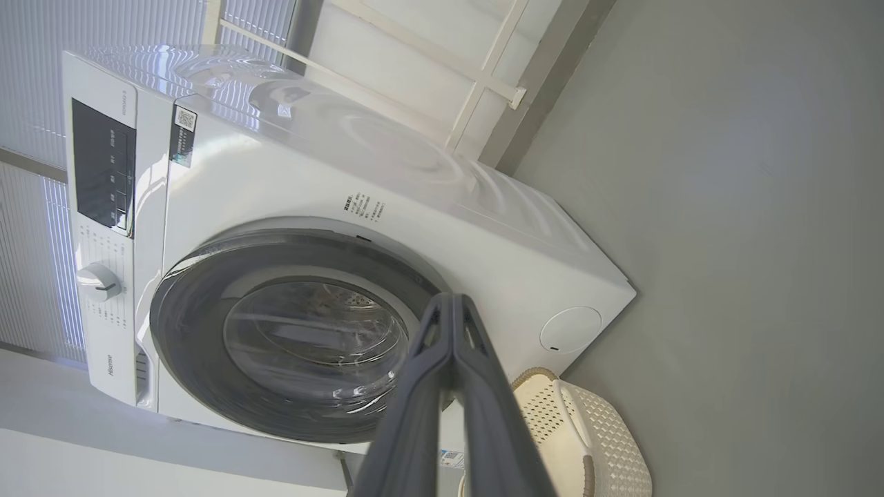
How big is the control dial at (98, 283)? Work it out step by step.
True span ≈ 5.3 cm
Endpoints: (88, 265), (107, 299)
Span in the image = √((107 - 88)² + (299 - 265)²) = 39 px
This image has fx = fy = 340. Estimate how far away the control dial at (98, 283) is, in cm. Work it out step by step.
Distance from the camera = focal length · true span / span in the image = 340 · 5.3 / 39 = 46.2 cm
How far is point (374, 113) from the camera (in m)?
0.690
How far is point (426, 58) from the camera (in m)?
1.082
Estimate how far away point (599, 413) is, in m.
0.463
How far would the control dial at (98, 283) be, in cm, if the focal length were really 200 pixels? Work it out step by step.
Distance from the camera = focal length · true span / span in the image = 200 · 5.3 / 39 = 27.2 cm
